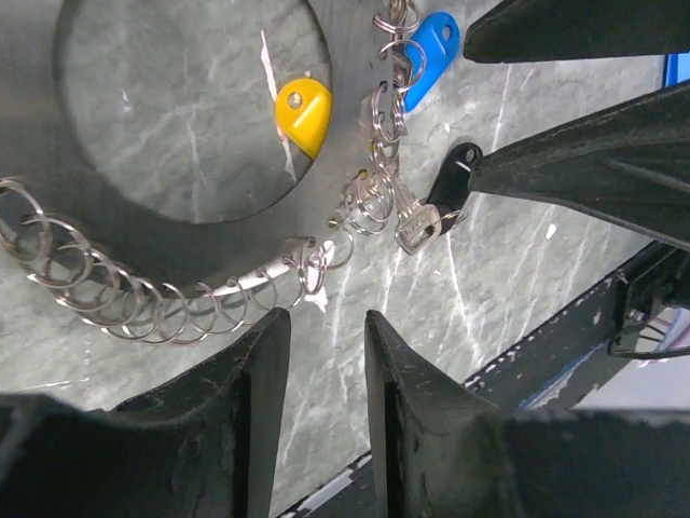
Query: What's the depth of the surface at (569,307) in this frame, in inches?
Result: The surface at (569,307) is at a depth of 13.8 inches.
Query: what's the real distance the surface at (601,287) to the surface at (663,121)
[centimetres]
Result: The direct distance between the surface at (601,287) and the surface at (663,121) works out to 30.5 centimetres.
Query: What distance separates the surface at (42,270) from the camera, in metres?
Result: The camera sees the surface at (42,270) at a depth of 0.139 metres.
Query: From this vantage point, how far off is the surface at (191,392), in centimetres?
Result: In camera coordinates, the surface at (191,392) has a depth of 8.3 centimetres.
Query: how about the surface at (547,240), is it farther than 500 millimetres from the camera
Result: no
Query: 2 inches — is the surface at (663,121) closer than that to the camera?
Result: no
